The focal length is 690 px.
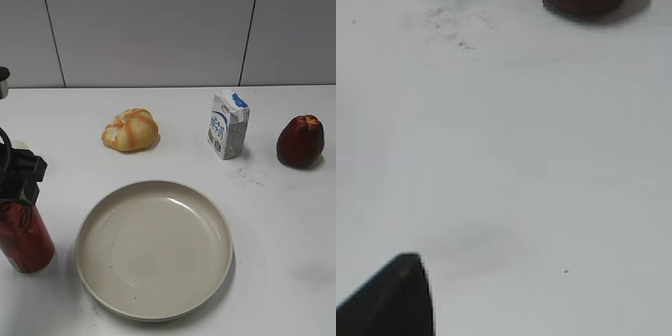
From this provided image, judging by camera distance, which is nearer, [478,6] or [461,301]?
[461,301]

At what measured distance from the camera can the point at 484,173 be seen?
0.43 metres

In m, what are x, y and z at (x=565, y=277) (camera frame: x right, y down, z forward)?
(0.034, 0.061, 0.383)

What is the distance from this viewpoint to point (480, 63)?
1.625 feet

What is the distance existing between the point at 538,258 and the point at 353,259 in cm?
10.5

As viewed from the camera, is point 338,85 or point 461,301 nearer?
point 461,301

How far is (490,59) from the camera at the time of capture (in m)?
0.50

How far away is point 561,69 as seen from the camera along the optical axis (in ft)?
1.58

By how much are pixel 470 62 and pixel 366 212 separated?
0.14m

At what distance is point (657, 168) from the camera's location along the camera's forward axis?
418 millimetres

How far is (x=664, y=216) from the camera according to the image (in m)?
0.40

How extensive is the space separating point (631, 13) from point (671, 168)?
15.0cm

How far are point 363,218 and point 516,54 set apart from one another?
160 mm

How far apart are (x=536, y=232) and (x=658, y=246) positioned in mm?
71

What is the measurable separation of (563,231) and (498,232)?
3.8cm

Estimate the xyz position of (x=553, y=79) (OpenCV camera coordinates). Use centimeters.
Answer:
(3.4, -6.2, 47.8)

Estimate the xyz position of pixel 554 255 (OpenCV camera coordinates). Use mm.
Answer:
(29, 50, 393)

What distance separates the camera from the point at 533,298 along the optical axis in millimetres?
378

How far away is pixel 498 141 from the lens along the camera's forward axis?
1.474ft

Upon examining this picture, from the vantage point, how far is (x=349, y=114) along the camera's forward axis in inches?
18.97
